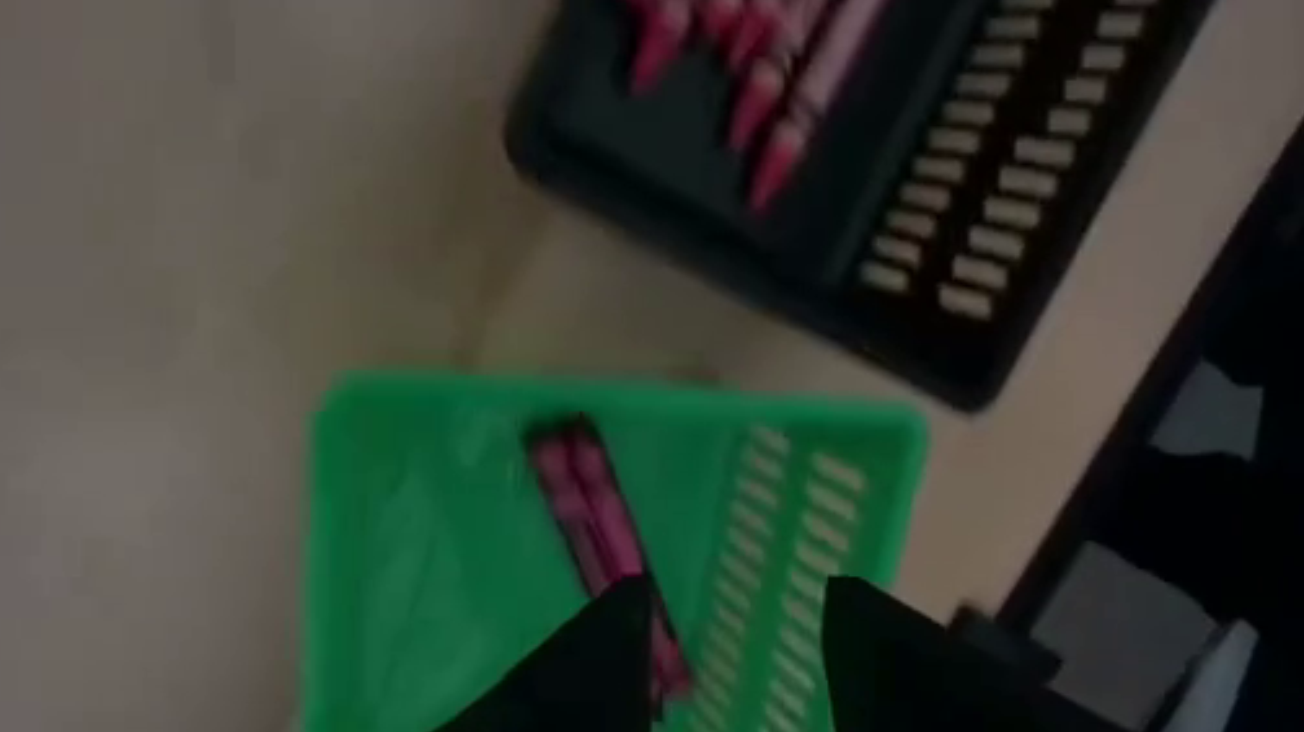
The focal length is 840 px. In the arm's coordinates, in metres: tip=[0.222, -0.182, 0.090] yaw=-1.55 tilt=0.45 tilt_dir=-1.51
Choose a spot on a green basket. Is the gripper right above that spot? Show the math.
Green basket: at (443, 516)
Where the gripper would land: (533, 435)
Error right in the image ≈ -0.020 m
Error up in the image ≈ -0.019 m
Image right, in the arm's axes = (cos(yaw), sin(yaw)) = (cos(-1.55), sin(-1.55)) = (0.021, -1.000)
Image up, in the arm's axes = (-sin(yaw), cos(yaw)) = (1.000, 0.021)
Move = error right × image right + error up × image up = -0.020 × (0.021, -1.000) + (-0.019) × (1.000, 0.021) = (-0.019, 0.020) m
Target = tip + move = (0.222, -0.182) + (-0.019, 0.020) = (0.203, -0.162) m
Length of the move = √((-0.019)² + 0.020²) = 0.028 m
Lined up (within 0.02 m)? 0.028 ≥ 0.02, so no
